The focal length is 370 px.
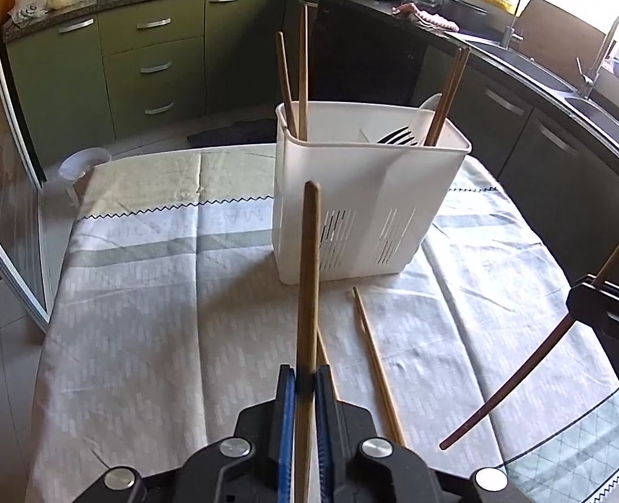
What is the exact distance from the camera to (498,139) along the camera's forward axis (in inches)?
35.80

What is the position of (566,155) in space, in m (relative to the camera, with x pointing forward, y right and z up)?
(0.740, 0.646, 0.260)

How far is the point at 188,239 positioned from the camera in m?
0.37

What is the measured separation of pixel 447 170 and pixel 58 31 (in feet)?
5.12

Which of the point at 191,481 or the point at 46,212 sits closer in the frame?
the point at 191,481

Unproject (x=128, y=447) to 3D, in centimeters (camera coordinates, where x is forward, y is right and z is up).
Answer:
(22.3, -13.7, -14.5)

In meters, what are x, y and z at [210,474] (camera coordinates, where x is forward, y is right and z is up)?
(0.066, -0.021, -0.047)

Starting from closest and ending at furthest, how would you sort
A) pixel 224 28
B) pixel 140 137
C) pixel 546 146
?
1. pixel 546 146
2. pixel 224 28
3. pixel 140 137

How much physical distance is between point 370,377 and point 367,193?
0.15 metres

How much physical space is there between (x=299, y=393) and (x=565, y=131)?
3.121ft

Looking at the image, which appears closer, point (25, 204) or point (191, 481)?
point (191, 481)

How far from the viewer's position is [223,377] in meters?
0.28

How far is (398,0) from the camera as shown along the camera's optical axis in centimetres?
129.1

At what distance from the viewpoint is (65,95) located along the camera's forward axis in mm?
1225

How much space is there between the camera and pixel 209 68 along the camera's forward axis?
5.150ft

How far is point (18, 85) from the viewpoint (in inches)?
40.92

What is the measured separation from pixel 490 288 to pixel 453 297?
57mm

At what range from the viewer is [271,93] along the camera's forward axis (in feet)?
6.17

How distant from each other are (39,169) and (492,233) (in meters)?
1.80

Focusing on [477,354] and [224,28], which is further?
[224,28]

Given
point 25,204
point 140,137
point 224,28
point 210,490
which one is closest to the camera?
point 210,490

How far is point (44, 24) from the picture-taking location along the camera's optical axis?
0.94m

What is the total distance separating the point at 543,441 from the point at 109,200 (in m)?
0.54
